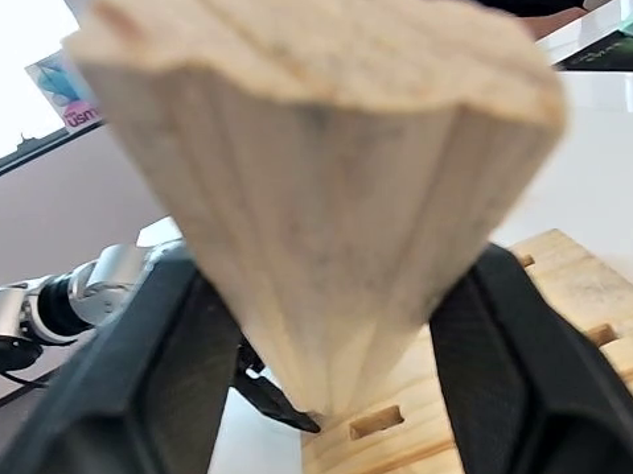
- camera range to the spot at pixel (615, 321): 244 mm
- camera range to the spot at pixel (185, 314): 64 mm
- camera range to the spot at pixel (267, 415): 282 mm
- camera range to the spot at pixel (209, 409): 75 mm
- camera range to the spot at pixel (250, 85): 45 mm
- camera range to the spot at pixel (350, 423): 265 mm
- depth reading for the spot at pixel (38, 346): 377 mm
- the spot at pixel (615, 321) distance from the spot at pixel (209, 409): 263 mm
